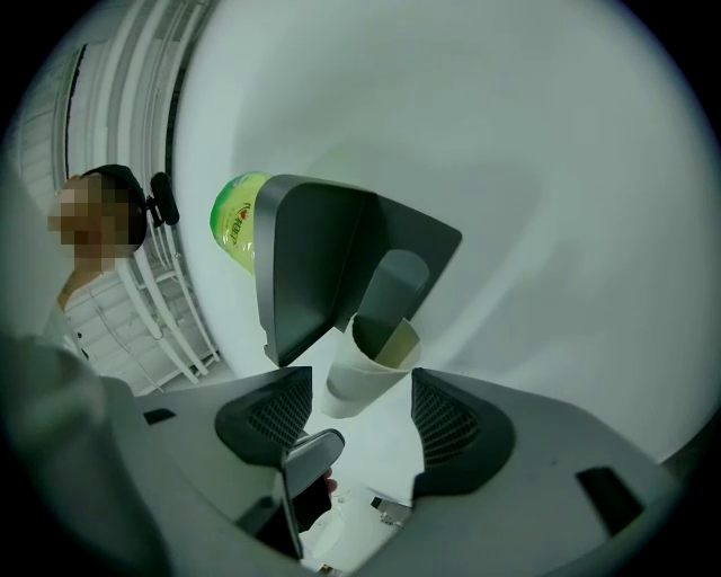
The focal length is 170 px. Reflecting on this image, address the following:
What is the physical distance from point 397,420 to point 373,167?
1.256ft

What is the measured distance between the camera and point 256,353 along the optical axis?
1.726 feet

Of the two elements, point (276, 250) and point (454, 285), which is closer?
point (276, 250)

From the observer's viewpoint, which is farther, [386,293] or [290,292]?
[290,292]

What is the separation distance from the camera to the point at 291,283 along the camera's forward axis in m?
0.11

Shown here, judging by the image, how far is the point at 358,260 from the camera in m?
0.17

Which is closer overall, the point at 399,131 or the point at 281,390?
the point at 281,390

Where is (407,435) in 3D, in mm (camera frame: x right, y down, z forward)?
(103, 307, 275)

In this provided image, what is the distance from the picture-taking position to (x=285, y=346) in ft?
0.47

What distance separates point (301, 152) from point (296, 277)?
0.462ft

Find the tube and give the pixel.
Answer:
(366, 366)

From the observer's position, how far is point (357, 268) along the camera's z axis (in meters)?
0.17

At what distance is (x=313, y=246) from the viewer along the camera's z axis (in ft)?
0.36

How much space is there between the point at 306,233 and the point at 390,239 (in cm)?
7.4

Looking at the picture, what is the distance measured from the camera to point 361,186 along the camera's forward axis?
13.6 cm

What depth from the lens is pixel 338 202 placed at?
0.11 metres

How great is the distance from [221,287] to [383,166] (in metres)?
0.58

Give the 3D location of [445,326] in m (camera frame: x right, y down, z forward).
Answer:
(0.084, 0.038, 0.150)
